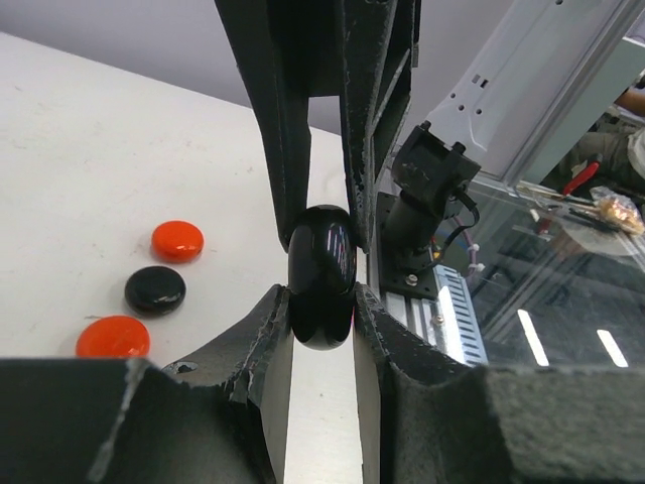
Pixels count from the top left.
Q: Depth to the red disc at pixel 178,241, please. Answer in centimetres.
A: Looks like 38.0 centimetres.
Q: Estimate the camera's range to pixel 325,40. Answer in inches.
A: Looks like 5.7 inches.
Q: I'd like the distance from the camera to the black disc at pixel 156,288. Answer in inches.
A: Around 13.0 inches.
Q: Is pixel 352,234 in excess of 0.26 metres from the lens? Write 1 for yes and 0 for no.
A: 0
